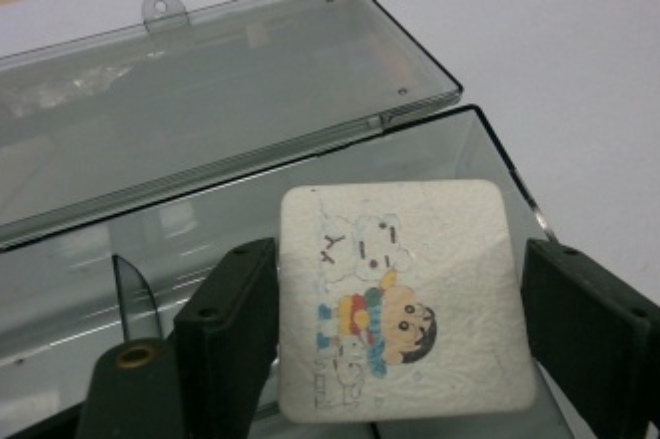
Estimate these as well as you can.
Q: Set the gripper width for the small white card: how wide is it in meters?
A: 0.048 metres
